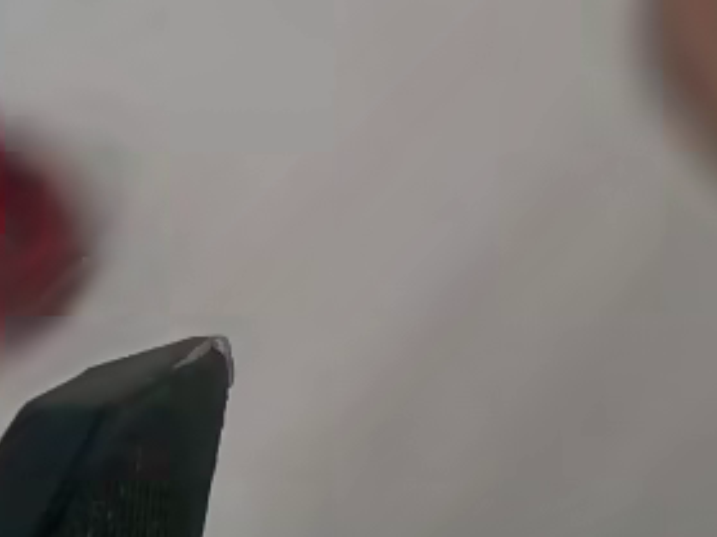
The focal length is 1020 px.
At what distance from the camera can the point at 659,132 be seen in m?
0.267

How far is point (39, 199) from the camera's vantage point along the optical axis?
25.2 cm

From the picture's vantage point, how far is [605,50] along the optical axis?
0.928 feet

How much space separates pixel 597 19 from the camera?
0.289 metres

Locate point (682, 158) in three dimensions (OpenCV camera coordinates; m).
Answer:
(0.085, -0.029, 0.261)

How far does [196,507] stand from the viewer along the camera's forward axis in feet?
0.308

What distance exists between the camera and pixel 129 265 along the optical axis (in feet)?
0.929

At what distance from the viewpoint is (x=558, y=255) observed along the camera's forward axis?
10.04 inches

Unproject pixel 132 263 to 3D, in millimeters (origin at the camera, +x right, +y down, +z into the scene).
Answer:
(-60, -1, 283)

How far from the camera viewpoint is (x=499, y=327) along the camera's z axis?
24.8cm

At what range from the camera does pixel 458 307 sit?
0.253 metres

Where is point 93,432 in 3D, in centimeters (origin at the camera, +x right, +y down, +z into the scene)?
(-1.8, 1.2, 7.5)
